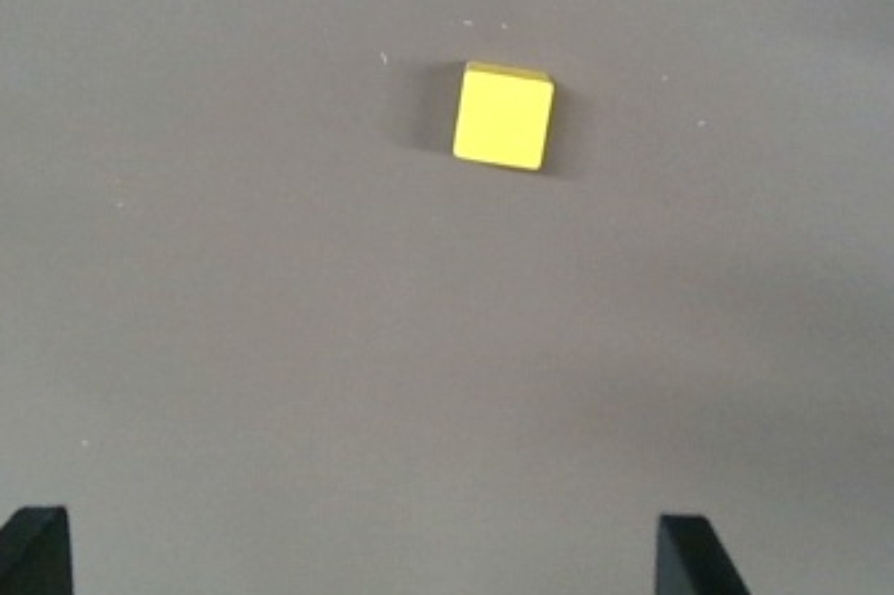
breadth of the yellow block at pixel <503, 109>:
2 inches
